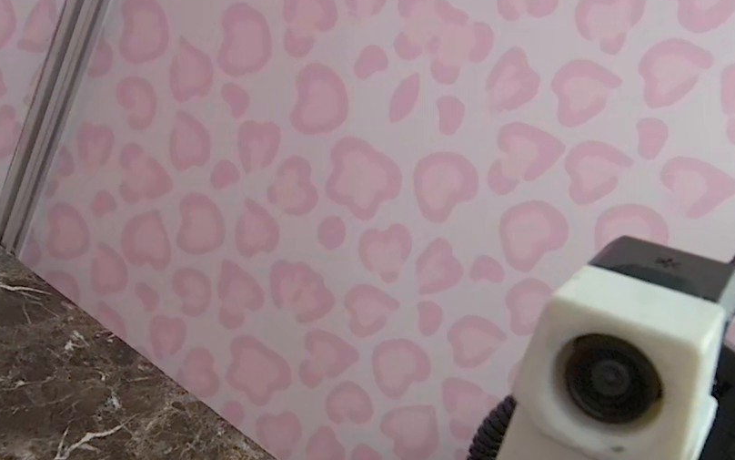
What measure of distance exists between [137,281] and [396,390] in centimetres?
36.3

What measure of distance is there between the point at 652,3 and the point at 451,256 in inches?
11.73

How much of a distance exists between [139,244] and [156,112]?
15.5 centimetres

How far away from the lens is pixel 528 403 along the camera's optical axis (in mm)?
142

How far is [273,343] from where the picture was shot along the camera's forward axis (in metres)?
0.76

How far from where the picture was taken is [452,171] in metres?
0.70

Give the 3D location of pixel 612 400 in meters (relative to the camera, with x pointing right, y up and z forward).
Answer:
(0.053, -0.035, 0.132)

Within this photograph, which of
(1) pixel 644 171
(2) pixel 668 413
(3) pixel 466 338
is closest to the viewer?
(2) pixel 668 413

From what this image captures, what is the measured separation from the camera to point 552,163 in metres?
0.68

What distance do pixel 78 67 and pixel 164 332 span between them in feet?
1.05

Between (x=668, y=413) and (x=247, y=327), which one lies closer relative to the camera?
(x=668, y=413)

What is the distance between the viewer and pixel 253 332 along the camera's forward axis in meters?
0.76

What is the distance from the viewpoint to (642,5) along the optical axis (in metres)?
0.66

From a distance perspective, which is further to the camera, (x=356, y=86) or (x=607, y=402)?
(x=356, y=86)

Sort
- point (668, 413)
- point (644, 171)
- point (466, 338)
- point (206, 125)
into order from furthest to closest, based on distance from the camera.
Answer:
point (206, 125), point (466, 338), point (644, 171), point (668, 413)

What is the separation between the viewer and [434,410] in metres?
0.72

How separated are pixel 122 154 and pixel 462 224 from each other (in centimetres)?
43.0

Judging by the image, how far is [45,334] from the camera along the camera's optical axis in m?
0.65

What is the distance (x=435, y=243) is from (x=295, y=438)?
0.30 metres

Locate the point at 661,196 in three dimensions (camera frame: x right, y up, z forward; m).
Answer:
(0.301, 0.026, 0.662)

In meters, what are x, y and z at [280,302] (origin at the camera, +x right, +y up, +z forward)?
(-0.110, -0.088, 0.754)

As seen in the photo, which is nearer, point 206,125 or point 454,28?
point 454,28

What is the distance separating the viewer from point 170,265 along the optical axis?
2.557 ft
